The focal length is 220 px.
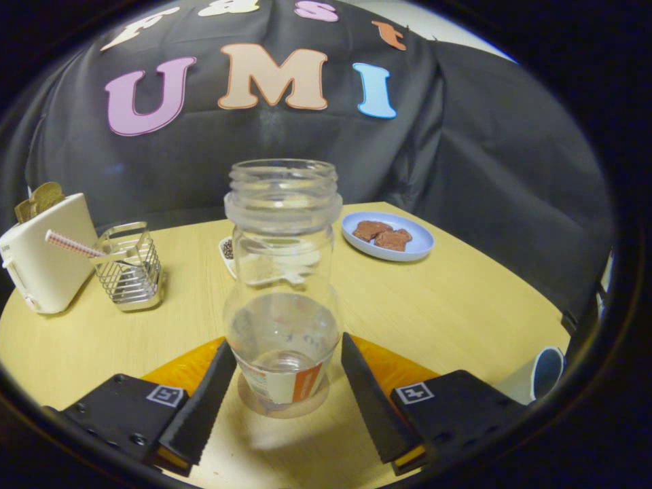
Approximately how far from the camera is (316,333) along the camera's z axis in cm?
9.7

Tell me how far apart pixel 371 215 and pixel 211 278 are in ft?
1.309

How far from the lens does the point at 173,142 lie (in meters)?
0.418

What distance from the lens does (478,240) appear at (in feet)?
2.954

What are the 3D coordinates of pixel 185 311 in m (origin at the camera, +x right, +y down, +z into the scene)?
(-0.162, 0.090, 0.211)

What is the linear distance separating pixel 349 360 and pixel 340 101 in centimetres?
78.4

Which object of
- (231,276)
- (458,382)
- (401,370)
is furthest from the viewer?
(231,276)

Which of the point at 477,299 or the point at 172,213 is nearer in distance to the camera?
the point at 477,299

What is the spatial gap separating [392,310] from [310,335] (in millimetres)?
208

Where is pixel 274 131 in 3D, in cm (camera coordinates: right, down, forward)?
(-13.5, -37.0, 54.4)

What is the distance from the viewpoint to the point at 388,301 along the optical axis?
0.290 meters

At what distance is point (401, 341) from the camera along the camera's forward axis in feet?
0.733

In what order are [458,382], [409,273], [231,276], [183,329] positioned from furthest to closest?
[409,273] > [231,276] > [183,329] > [458,382]

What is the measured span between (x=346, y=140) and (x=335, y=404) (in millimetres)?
769

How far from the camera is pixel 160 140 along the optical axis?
39.3 centimetres

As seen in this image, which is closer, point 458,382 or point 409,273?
point 458,382

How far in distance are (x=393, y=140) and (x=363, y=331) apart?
2.679ft

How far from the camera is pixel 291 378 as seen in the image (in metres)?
0.097

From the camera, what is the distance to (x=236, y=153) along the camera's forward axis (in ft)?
1.722

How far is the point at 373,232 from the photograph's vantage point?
0.467 meters

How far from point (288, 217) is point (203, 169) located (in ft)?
1.889

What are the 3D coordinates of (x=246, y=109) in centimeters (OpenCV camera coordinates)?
(-19.9, -42.7, 47.2)
